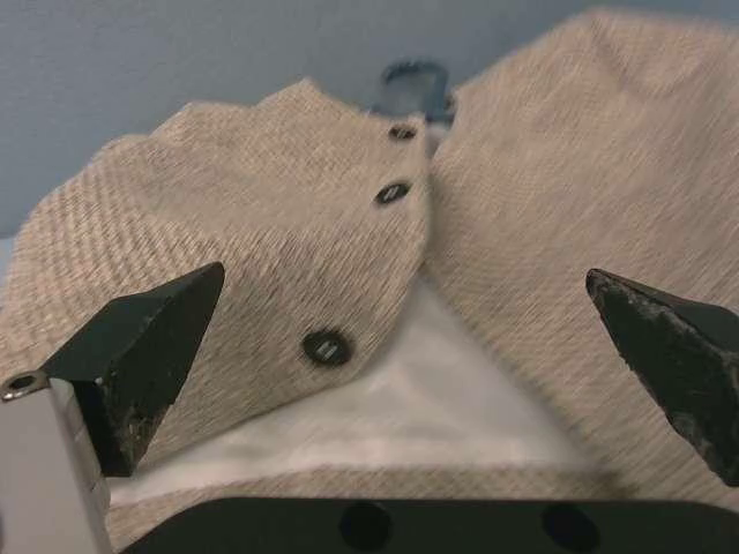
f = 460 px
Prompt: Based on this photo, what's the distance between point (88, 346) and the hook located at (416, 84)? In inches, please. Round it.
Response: 13

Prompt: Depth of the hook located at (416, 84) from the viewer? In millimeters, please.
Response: 353

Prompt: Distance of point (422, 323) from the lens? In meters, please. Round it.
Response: 0.21

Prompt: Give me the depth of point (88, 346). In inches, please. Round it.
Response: 3

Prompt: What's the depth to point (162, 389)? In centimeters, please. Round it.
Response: 9

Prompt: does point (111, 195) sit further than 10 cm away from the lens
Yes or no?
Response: Yes.

